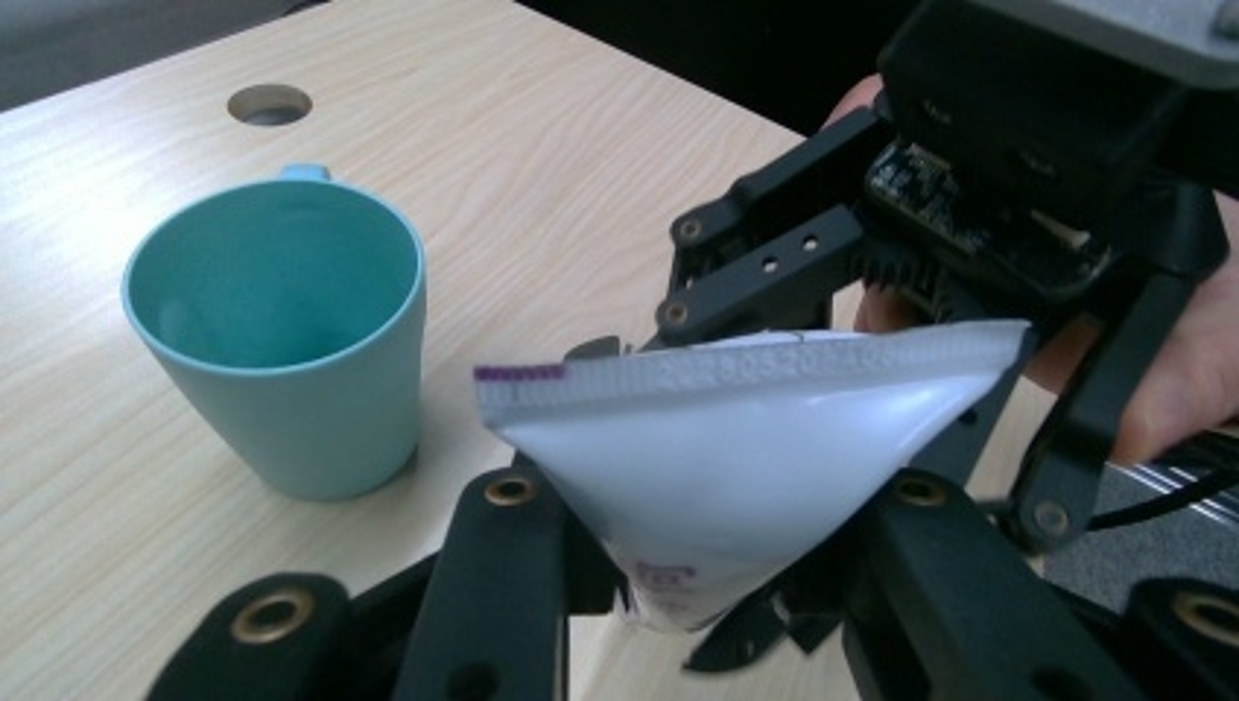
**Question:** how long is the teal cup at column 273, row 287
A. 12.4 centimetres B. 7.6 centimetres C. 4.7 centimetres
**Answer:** A

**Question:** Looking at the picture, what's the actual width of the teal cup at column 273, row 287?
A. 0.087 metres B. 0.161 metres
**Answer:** A

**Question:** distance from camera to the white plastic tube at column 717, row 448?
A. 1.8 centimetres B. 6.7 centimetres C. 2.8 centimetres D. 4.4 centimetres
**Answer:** B

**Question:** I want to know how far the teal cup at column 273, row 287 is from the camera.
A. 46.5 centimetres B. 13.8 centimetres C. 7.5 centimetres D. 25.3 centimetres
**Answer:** D

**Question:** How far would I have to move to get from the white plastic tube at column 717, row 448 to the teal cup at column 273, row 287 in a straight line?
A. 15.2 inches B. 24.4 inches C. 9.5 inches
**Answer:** C

